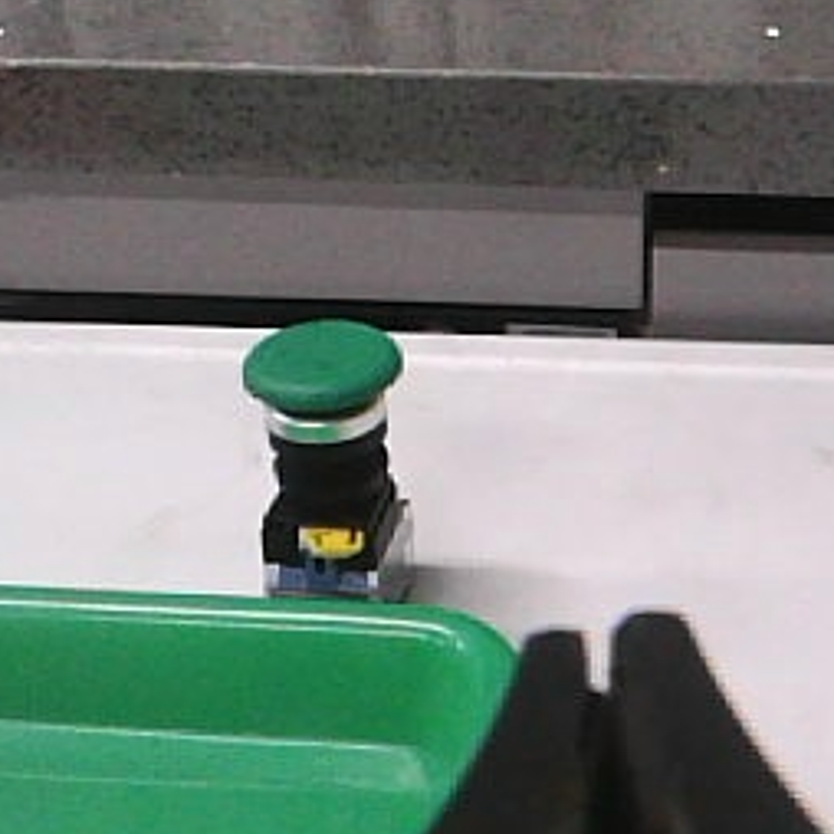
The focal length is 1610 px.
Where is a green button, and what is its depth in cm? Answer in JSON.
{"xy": [326, 366], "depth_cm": 38.6}
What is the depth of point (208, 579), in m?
0.44
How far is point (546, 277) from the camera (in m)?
0.56
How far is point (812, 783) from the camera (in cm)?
36.9
